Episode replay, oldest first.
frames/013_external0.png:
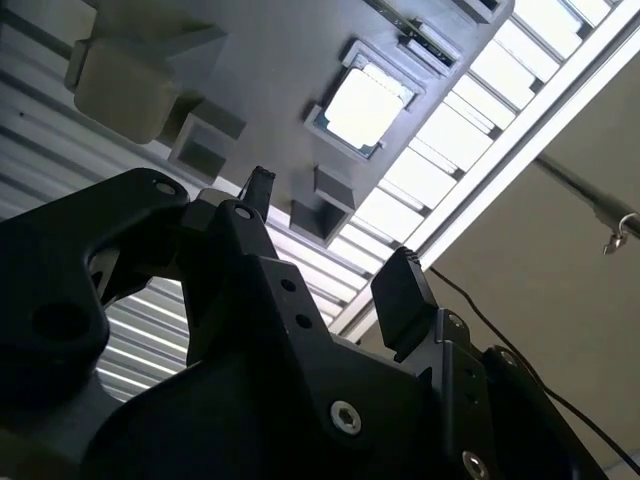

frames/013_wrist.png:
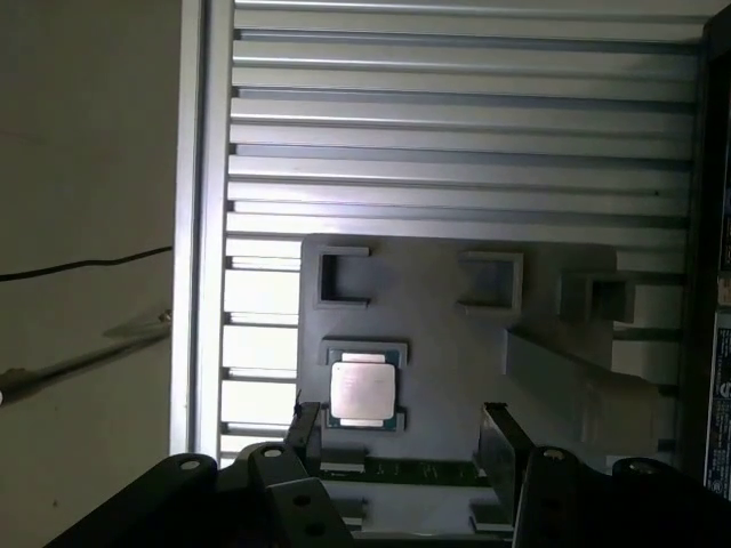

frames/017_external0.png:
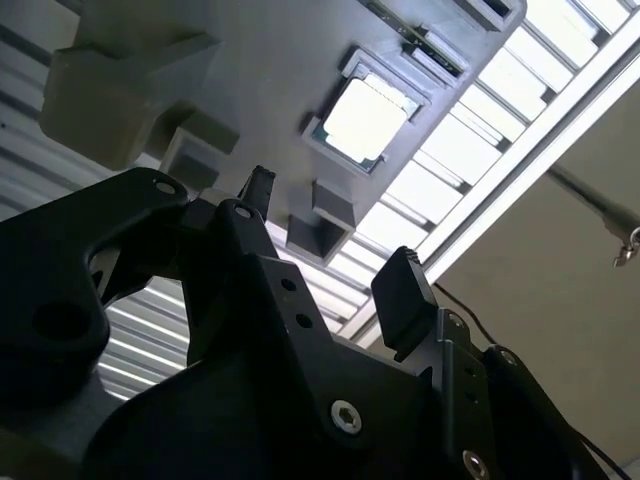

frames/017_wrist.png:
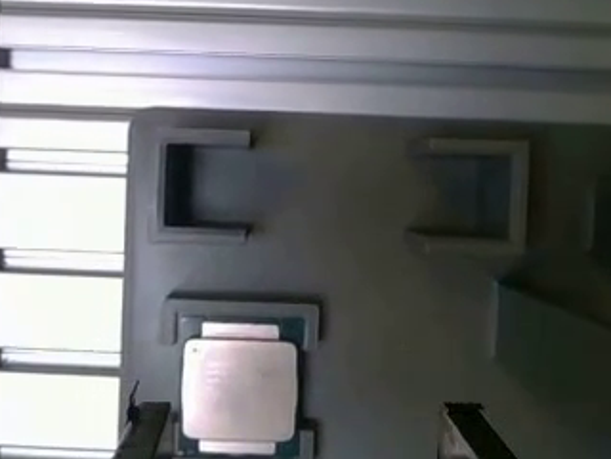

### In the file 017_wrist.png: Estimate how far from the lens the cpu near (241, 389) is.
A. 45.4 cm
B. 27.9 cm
B. 27.9 cm

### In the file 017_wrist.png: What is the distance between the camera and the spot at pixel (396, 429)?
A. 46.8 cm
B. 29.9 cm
B. 29.9 cm

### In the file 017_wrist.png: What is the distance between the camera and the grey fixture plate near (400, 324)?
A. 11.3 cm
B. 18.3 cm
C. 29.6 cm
C. 29.6 cm

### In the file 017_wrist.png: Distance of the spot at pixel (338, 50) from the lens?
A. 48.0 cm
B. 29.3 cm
B. 29.3 cm

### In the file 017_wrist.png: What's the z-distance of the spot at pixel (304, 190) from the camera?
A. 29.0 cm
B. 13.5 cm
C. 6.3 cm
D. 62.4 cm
A. 29.0 cm

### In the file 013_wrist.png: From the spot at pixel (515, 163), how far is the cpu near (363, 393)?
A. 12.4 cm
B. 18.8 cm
B. 18.8 cm

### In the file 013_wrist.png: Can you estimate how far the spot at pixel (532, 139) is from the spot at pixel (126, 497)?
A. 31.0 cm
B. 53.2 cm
A. 31.0 cm

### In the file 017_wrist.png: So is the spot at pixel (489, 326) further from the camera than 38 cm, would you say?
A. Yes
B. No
B. No

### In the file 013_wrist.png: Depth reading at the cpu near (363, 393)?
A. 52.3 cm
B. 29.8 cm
B. 29.8 cm

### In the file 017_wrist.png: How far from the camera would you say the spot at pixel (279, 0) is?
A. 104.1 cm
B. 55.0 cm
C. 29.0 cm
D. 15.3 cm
C. 29.0 cm

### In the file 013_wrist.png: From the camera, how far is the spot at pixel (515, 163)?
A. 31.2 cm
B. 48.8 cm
A. 31.2 cm

